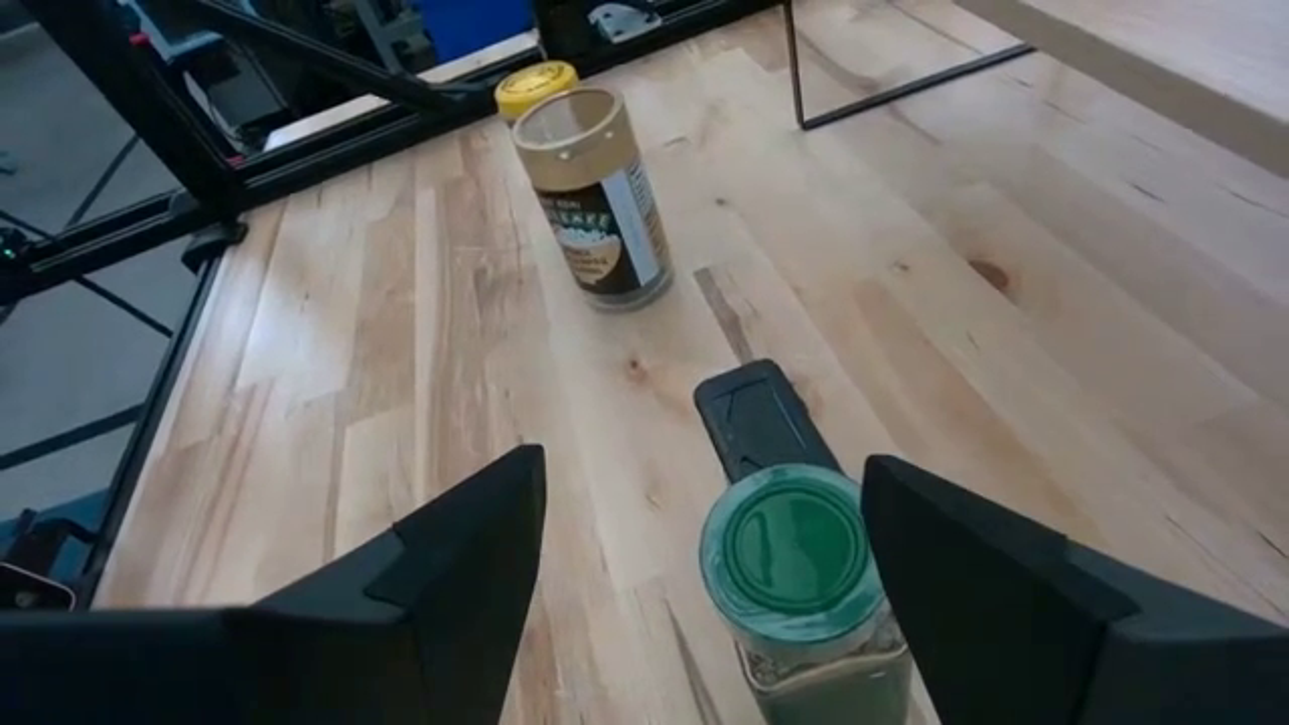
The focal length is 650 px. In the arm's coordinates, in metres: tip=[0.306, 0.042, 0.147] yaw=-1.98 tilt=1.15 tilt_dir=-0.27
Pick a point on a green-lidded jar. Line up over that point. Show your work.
Green-lidded jar: at (792, 564)
Spot straight below the gripper: (763, 603)
Error right in the picture ~ 0.008 m
Error up in the picture ~ 0.008 m
Picture right, in the arm's axes = (cos(yaw), sin(yaw)) = (cos(-1.98), sin(-1.98)) = (-0.398, -0.917)
Picture up, in the arm's axes = (-sin(yaw), cos(yaw)) = (0.917, -0.398)
Move = error right * picture right + error up * picture up = 0.008 * (-0.398, -0.917) + 0.008 * (0.917, -0.398) = (0.004, -0.011) m
Goal = tip + move = (0.306, 0.042) + (0.004, -0.011) = (0.310, 0.031) m
Distance to move = sqrt(0.004**2 + (-0.011)**2) = 0.012 m
Lined up already (within 0.02 m)? 0.012 < 0.02, so yes
